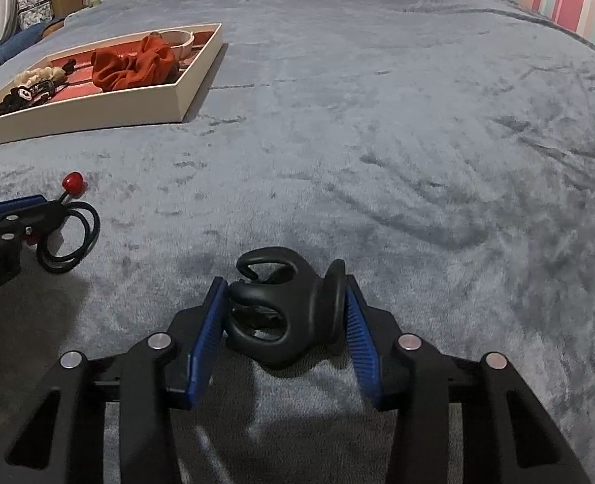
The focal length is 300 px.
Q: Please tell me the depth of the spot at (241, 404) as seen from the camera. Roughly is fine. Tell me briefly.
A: 11 cm, roughly.
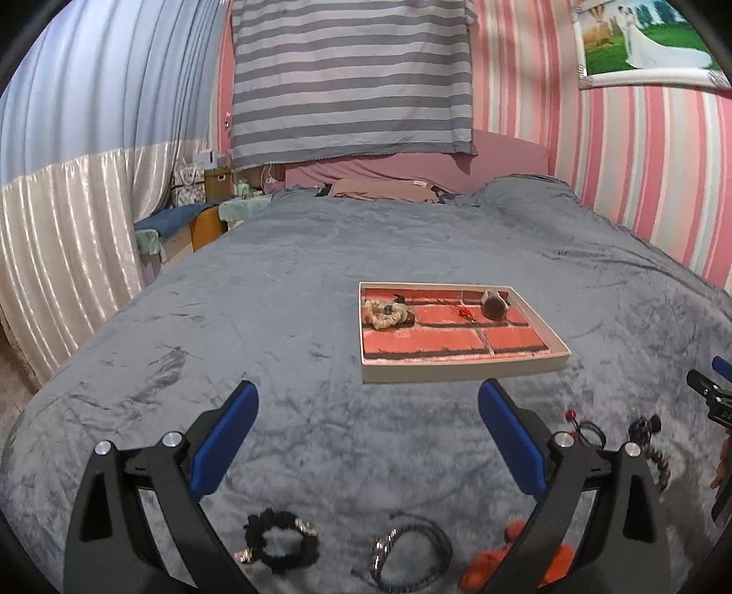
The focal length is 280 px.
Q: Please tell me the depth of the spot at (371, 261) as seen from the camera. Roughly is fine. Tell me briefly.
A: 74 cm, roughly.
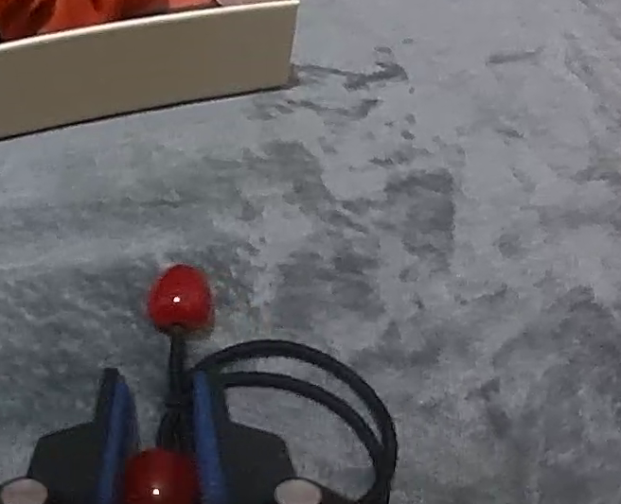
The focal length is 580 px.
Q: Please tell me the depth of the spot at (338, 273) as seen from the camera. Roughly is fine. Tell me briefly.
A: 16 cm, roughly.
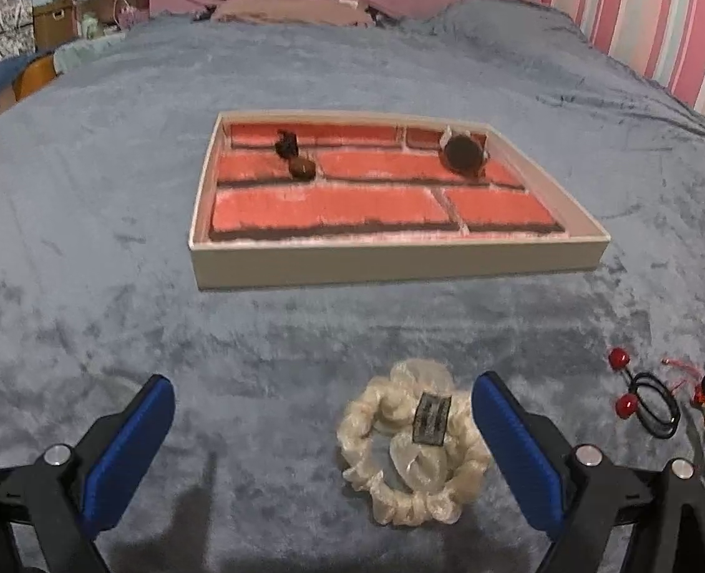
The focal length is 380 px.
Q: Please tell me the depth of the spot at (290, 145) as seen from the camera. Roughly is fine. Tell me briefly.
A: 37 cm, roughly.
